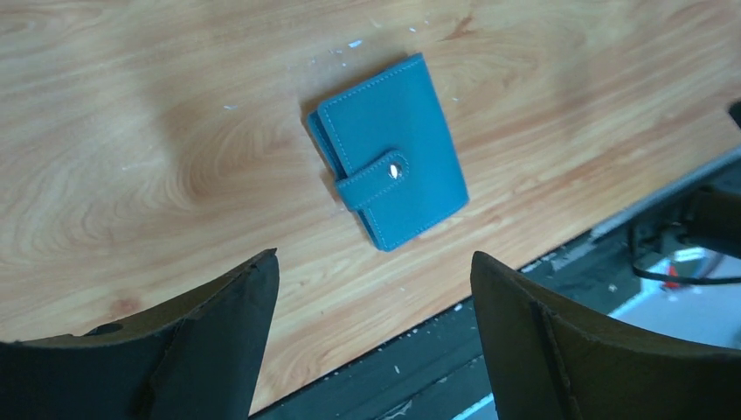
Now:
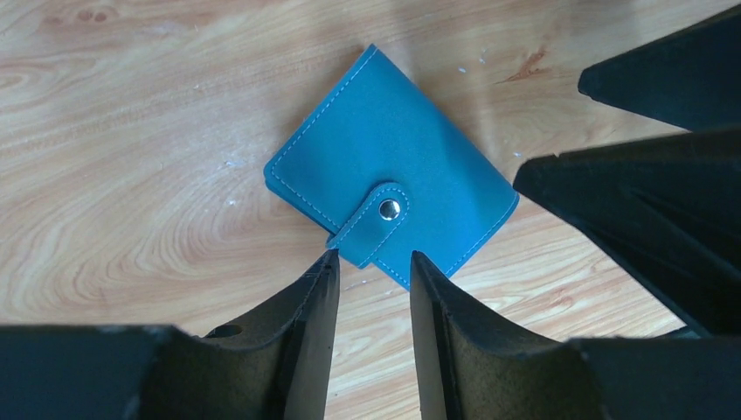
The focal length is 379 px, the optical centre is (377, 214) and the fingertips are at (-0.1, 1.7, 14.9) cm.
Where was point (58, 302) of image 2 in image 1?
[67, 243]
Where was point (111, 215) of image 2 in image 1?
[120, 155]
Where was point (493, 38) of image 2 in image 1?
[434, 4]
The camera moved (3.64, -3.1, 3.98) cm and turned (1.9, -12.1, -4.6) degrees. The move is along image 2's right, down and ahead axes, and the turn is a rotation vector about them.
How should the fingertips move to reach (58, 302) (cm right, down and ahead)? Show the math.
Match in image 1: (67, 243)
Lens distortion: small
With the camera's turn undone = (67, 243) rotated by (-1.9, 12.1, 4.6) degrees = (180, 232)
Parallax in x = 180 − 58 = 122 px
Pixels from centre = 180 − 377 = -197 px
Depth = (focal length × move right − pixels from centre × move ahead) ÷ parallax = (379 × 3.64 − (-197) × 3.98) ÷ 122 = (1379.56 − (-784.06)) ÷ 122 = 2163.62 ÷ 122 = 17.7 cm
Right of the camera ≈ -15.1 cm
Down from the camera ≈ 4.2 cm
From the fingertips = (right, down, depth) − fingertips = (-15.1, 4.2, 17.7) − (-0.1, 1.7, 14.9) = (-15.0, 2.5, 2.8) cm
Would closing now pinch that exact spot? no
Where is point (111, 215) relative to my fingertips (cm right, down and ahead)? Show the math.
Match in image 1: (120, 155)
Lens distortion: small
With the camera's turn undone = (120, 155) rotated by (-1.9, 12.1, 4.6) degrees = (229, 158)
Parallax in x = 229 − 111 = 118 px
Pixels from centre = 229 − 377 = -148 px
Depth = (focal length × move right − pixels from centre × move ahead) ÷ parallax = (379 × 3.64 − (-148) × 3.98) ÷ 118 = (1379.56 − (-589.04)) ÷ 118 = 1968.6 ÷ 118 = 16.7 cm
Right of the camera ≈ -11.9 cm
Down from the camera ≈ 0.1 cm
From the fingertips = (right, down, depth) − fingertips = (-11.9, 0.1, 16.7) − (-0.1, 1.7, 14.9) = (-11.8, -1.6, 1.8) cm
Would closing now pinch that exact spot? no
